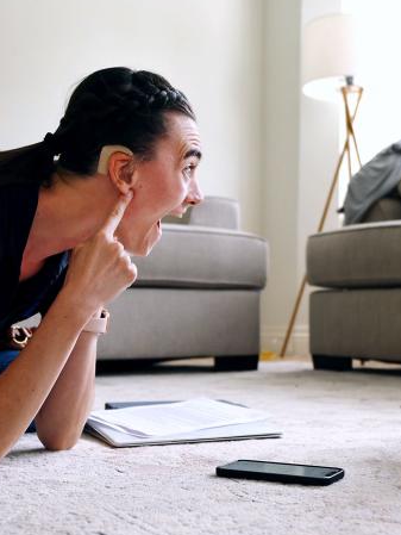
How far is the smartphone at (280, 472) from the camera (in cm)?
108.8
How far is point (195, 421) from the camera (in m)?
1.453
